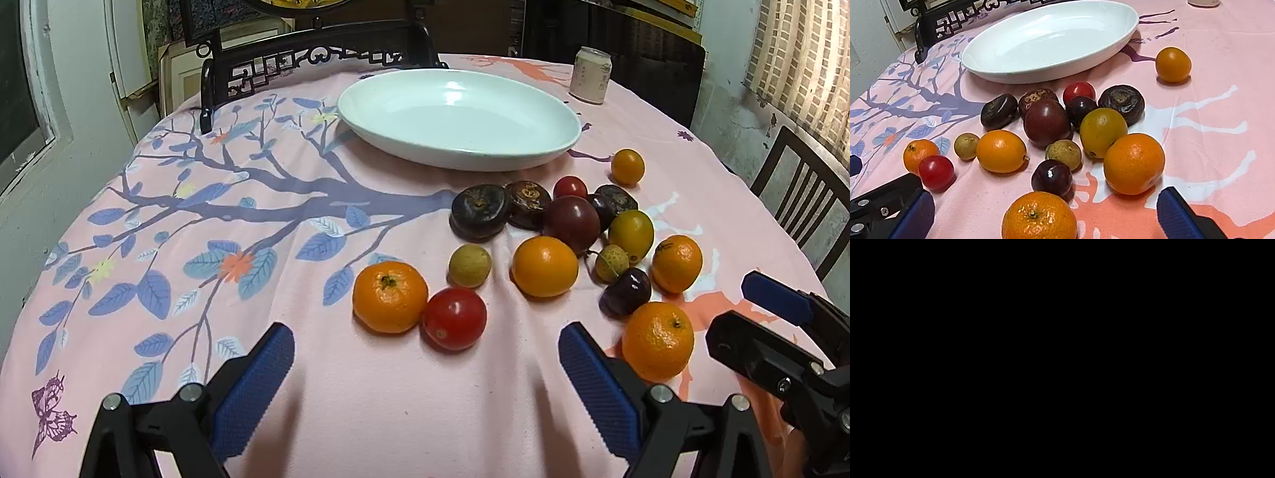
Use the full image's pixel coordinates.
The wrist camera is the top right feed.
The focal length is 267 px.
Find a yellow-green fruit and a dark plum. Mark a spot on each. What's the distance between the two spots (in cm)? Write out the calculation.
Yellow-green fruit: at (1102, 131), depth: about 18.9 cm
Dark plum: at (1052, 177), depth: about 17.2 cm
Offset in the image plane: about 4.7 cm
Depth offset = 18.9 - 17.2 = 1.7 cm
Straight-line distance = sqrt(offset in the image plane^2 + depth offset^2) = sqrt(4.7^2 + 1.7^2) = 5.0 cm
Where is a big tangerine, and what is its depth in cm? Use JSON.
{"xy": [1039, 228], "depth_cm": 13.5}
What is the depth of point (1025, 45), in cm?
41.6
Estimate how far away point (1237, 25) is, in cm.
31.0
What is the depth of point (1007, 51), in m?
0.416
